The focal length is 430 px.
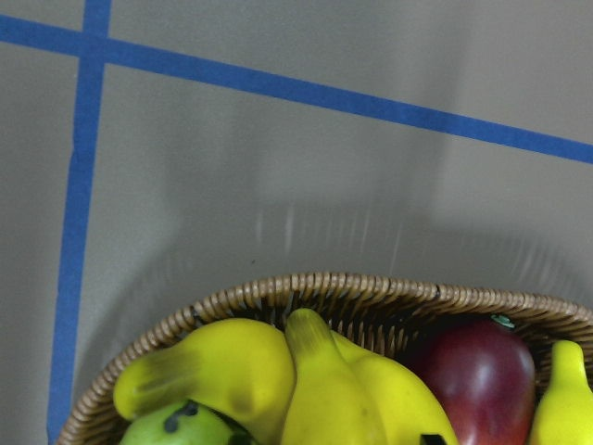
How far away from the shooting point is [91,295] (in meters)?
0.198

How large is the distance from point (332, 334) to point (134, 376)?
0.283ft

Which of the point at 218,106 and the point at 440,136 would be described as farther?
the point at 440,136

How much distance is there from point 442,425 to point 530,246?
128 millimetres

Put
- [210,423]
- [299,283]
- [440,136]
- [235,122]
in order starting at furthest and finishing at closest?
[440,136] > [235,122] > [299,283] > [210,423]

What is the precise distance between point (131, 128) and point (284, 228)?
0.273 feet

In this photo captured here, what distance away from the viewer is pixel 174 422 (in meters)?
0.142

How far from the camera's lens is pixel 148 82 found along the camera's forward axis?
0.184 m

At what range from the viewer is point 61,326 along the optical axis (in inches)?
7.83

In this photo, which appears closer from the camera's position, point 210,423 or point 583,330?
point 210,423

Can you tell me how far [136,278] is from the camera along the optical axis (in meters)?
0.201

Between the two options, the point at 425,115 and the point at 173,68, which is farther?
the point at 425,115

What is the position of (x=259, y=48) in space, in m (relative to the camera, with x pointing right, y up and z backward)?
(-0.016, 0.077, -0.190)

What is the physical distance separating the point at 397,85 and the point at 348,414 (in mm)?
148

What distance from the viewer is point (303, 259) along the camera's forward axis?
0.707 ft

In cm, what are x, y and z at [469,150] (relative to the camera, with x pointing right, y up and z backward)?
(8.9, 3.6, -22.1)

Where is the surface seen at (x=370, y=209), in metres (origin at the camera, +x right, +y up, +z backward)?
(0.037, 0.006, -0.217)

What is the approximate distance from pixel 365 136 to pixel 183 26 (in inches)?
3.76

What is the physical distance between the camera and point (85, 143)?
0.184 meters

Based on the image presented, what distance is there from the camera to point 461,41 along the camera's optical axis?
208 mm

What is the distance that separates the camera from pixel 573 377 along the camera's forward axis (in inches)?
7.60

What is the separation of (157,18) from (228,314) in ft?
0.419

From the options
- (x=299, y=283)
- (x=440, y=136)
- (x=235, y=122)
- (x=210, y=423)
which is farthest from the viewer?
(x=440, y=136)
